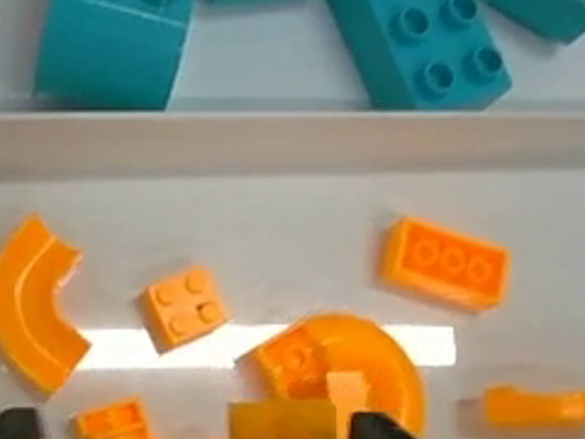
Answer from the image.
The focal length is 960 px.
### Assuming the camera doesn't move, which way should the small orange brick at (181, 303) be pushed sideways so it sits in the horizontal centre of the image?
right

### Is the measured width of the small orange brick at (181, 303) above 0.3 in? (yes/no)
Yes

